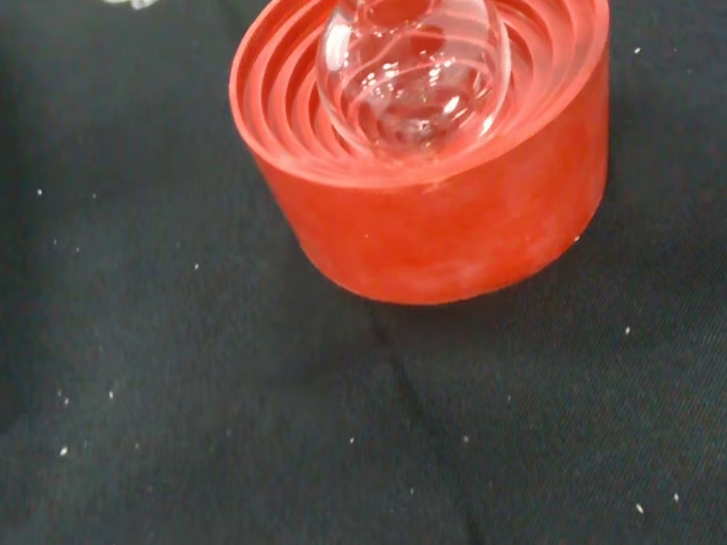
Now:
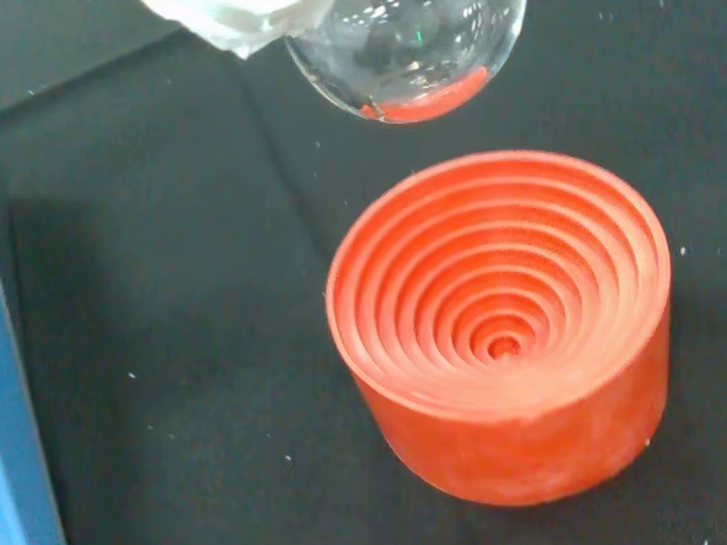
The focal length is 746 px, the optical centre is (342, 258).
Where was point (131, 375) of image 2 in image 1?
[39, 191]
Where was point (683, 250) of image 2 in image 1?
[636, 51]
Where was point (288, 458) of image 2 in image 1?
[197, 266]
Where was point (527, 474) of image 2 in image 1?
[439, 262]
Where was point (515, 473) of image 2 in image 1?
[425, 260]
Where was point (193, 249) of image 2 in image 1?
[113, 66]
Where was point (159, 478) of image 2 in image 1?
[61, 288]
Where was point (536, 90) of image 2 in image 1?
out of view
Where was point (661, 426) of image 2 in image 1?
[593, 224]
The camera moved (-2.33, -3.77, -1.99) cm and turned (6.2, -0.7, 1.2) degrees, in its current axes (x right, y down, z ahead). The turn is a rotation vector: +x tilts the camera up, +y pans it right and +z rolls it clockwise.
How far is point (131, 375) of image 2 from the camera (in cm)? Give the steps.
In image 1: (39, 191)
Lens distortion: small
With the camera's turn undone = (39, 191) rotated by (-6.2, 0.7, -1.2) degrees = (50, 278)
Parallax in y = 278 − 375 = -97 px
Pixels from centre = 278 − 258 = 20 px
Depth = (focal length × move down − pixels from centre × move ahead) / parallax = (746 × (-3.77) − 20 × (-1.99)) / (-97) = (-2812.42 − (-39.8)) / (-97) = -2772.62 / (-97) = 28.6 cm
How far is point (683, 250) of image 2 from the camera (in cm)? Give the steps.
In image 1: (636, 51)
Lens distortion: small
With the camera's turn undone = (636, 51) rotated by (-6.2, 0.7, -1.2) degrees = (636, 129)
Parallax in y = 129 − 250 = -121 px
Pixels from centre = 129 − 258 = -129 px
Depth = (focal length × move down − pixels from centre × move ahead) / parallax = (746 × (-3.77) − (-129) × (-1.99)) / (-121) = (-2812.42 − 256.71) / (-121) = -3069.13 / (-121) = 25.4 cm
